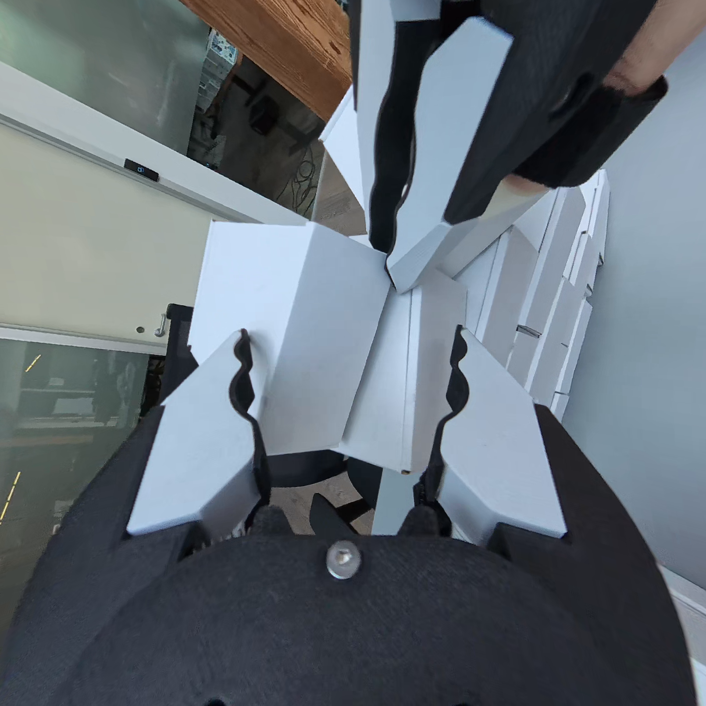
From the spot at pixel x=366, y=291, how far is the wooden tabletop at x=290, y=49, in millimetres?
1014 millimetres
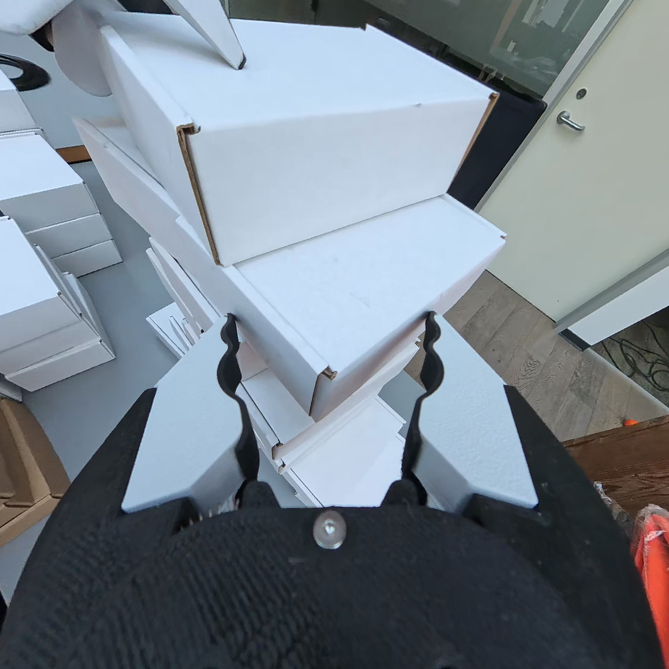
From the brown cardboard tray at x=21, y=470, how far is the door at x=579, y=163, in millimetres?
2304 millimetres
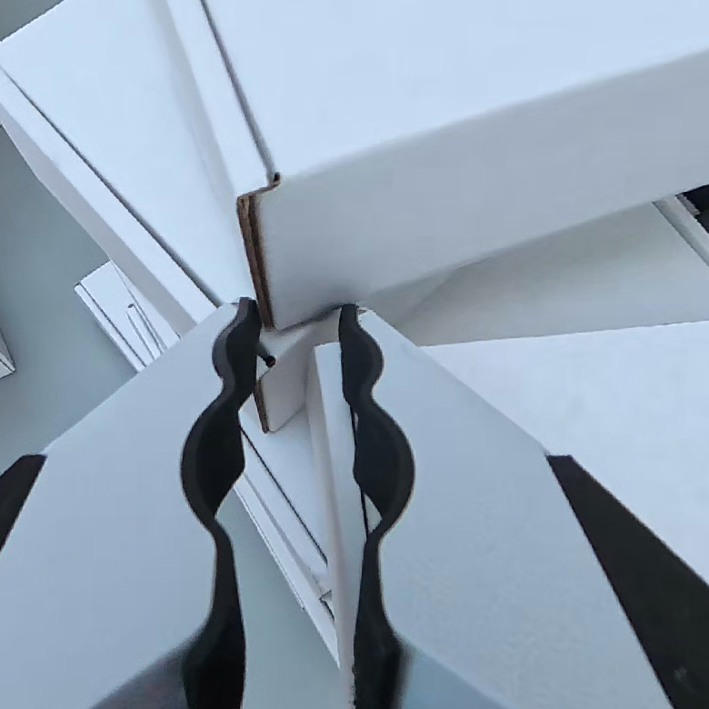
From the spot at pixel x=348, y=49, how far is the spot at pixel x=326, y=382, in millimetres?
60 millimetres
